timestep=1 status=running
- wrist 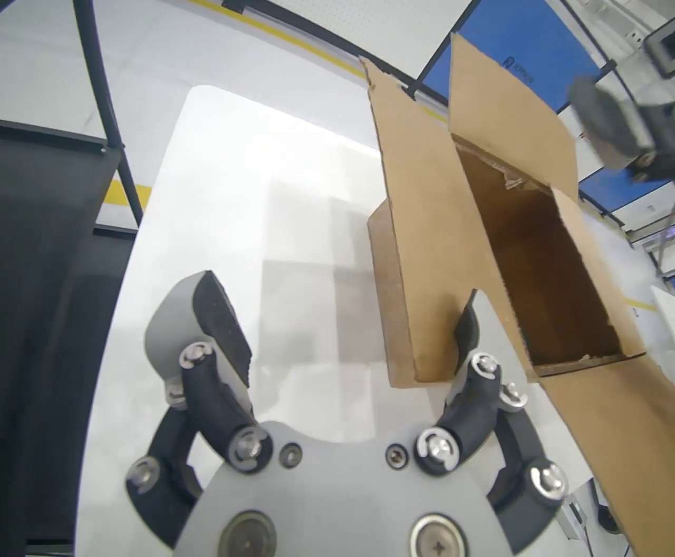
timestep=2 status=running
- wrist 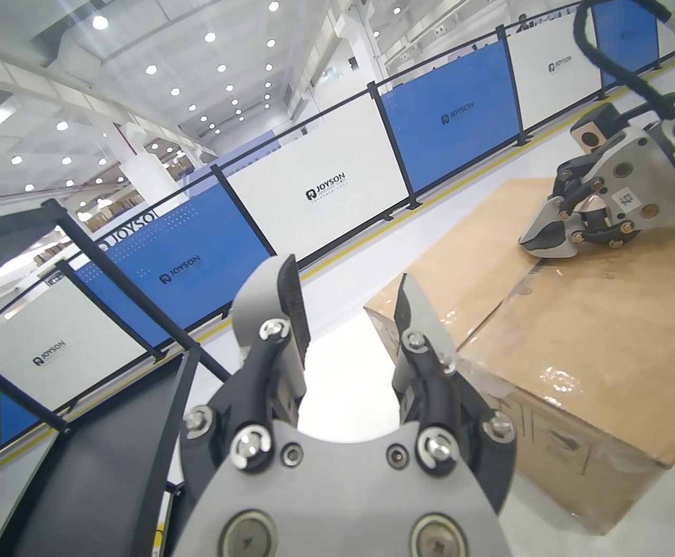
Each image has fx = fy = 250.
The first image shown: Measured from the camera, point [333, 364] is 27 cm away.
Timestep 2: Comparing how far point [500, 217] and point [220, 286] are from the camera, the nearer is point [500, 217].
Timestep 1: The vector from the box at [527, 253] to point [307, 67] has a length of 193 cm.
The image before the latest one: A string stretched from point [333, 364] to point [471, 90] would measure 33 cm.
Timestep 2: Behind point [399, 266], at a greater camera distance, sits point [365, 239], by 63 cm.
